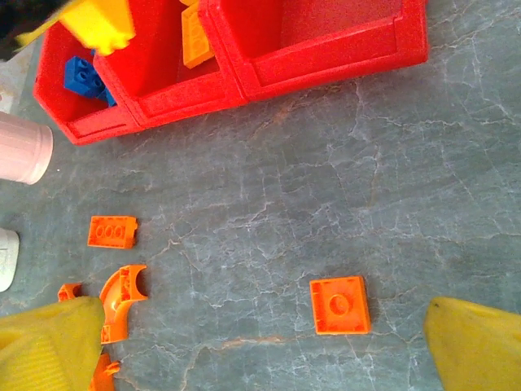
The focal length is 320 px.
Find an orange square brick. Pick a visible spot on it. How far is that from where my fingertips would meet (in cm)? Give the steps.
Where the fingertips would meet: pixel (265, 312), depth: about 9.3 cm
Orange square brick: pixel (339, 299), depth: about 19.3 cm
Ahead = object depth - fingertip depth = 19.3 - 9.3 = 10.0 cm
Right of the fingertips: about 4.6 cm
Down from the fingertips: about 3.0 cm
Total distance = sqrt(ahead^2 + right^2 + down^2) = sqrt(10.0^2 + 4.6^2 + 3.0^2) = 11.4 cm
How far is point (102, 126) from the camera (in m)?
0.327
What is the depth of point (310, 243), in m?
0.220
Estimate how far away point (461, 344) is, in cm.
7.7
